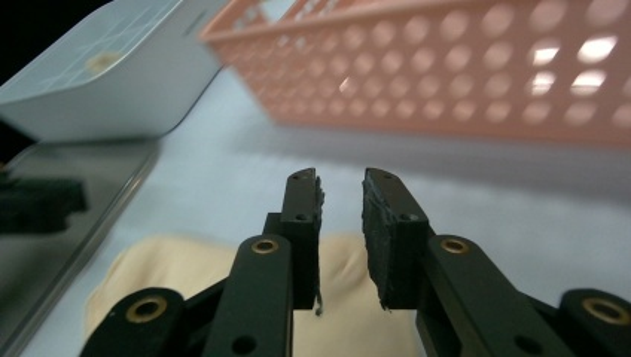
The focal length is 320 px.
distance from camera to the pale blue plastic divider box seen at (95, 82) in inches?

10.7 in

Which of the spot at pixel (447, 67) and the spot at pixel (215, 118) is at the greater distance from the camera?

the spot at pixel (215, 118)

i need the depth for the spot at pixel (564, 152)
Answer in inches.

5.9 in

